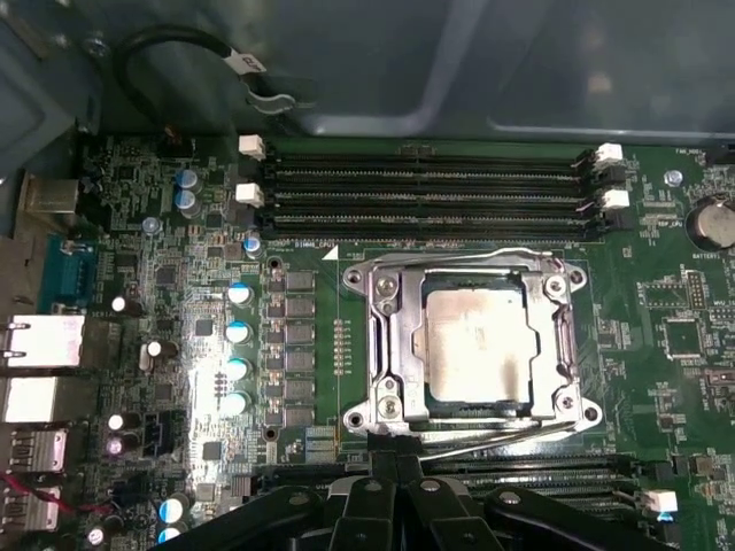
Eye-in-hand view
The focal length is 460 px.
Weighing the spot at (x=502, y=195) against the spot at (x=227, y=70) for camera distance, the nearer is the spot at (x=227, y=70).
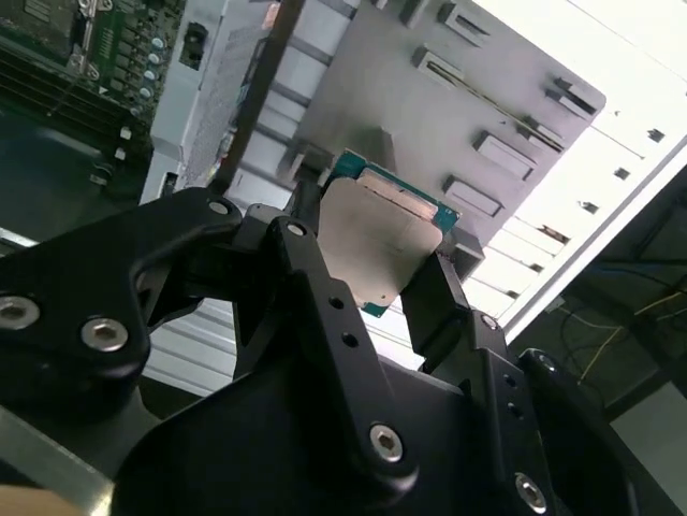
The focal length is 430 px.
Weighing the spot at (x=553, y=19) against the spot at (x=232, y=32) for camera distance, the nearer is the spot at (x=232, y=32).
